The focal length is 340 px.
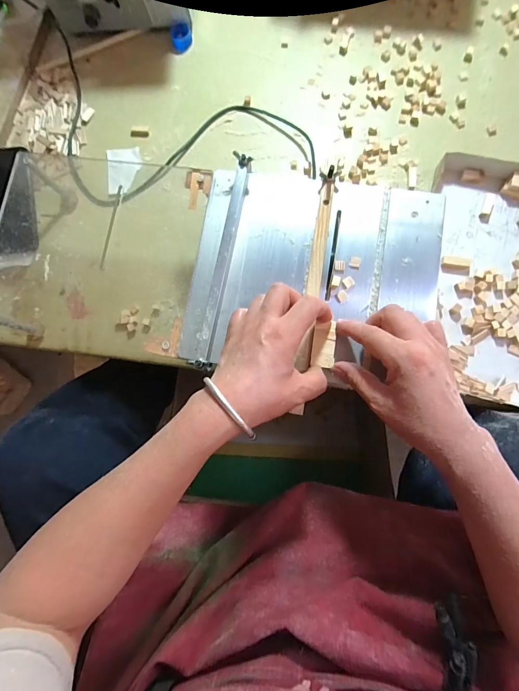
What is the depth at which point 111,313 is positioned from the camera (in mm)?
483

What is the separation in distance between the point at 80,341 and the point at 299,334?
0.344 m

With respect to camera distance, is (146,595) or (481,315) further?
(481,315)

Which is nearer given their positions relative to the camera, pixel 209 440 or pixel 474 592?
pixel 209 440

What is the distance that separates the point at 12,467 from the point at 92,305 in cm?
22.9

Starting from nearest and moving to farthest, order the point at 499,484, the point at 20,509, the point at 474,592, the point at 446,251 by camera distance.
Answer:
the point at 499,484
the point at 474,592
the point at 20,509
the point at 446,251

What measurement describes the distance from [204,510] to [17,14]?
83.4 cm

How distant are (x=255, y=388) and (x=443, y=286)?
1.084ft

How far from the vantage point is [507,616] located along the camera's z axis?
271mm

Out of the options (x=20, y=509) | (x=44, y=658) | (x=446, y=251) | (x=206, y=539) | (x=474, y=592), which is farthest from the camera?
(x=446, y=251)

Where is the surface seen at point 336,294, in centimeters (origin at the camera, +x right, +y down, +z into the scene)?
(8.4, -5.5, 36.7)

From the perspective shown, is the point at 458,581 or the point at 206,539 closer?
the point at 458,581

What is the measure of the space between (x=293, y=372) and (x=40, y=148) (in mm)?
533

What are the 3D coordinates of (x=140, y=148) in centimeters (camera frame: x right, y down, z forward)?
(-18.5, -30.5, 51.9)

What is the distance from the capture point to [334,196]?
0.385m

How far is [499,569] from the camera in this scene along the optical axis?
0.266 metres

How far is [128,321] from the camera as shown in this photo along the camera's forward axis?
0.469 metres

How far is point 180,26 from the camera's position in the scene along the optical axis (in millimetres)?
525

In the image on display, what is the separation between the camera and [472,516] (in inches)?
10.75

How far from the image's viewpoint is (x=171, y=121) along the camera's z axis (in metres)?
0.523

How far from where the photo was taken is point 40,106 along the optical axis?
53.3cm

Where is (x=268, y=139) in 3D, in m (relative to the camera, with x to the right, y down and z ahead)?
(0.013, -0.312, 0.508)

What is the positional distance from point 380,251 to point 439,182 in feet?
0.606
